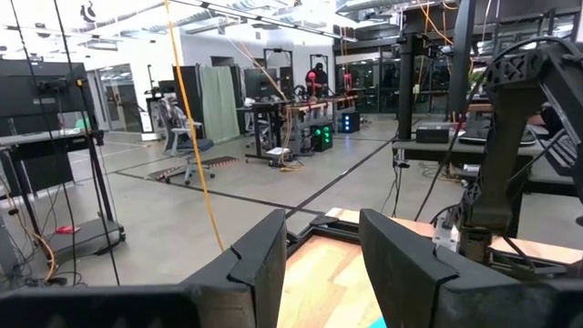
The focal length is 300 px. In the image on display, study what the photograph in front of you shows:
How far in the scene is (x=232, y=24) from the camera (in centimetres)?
553.1

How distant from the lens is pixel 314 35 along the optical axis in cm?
567.4

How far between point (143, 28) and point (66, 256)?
4.800 metres

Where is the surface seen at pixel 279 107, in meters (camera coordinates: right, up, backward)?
(-0.234, 0.952, -4.701)

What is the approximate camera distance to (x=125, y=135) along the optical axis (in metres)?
5.873

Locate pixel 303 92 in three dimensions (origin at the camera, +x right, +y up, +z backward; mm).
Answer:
(180, 1355, -5374)

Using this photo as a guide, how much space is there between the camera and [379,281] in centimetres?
8.6

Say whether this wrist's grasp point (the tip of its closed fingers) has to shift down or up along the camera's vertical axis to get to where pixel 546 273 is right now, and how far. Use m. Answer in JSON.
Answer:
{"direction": "down", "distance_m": 0.171}

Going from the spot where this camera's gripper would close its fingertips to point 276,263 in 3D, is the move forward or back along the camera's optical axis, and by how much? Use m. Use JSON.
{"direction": "back", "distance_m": 0.029}

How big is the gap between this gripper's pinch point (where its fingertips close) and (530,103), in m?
0.484

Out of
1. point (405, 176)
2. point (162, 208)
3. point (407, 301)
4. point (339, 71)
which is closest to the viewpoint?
point (407, 301)

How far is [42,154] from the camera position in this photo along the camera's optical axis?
87.91 inches

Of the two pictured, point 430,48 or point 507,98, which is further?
point 430,48

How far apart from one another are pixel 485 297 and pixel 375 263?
4.5 centimetres

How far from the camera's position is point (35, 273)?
7.048 ft

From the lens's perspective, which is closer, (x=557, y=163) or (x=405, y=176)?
(x=557, y=163)

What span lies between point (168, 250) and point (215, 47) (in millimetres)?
4533

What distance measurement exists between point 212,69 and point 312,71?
6.175 feet

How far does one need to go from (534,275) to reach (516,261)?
0.049 meters

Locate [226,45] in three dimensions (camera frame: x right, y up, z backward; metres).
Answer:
(-1.321, 2.381, -5.739)

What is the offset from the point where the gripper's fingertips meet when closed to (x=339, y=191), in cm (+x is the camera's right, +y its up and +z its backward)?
(49.8, -26.0, -319.2)

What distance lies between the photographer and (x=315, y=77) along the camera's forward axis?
17.841 ft

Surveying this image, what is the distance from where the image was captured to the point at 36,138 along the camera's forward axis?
2.151m

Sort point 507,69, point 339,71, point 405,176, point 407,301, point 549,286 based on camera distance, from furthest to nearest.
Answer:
point 339,71
point 405,176
point 507,69
point 407,301
point 549,286

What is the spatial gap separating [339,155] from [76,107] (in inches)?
136.56

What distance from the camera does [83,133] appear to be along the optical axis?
225.7cm
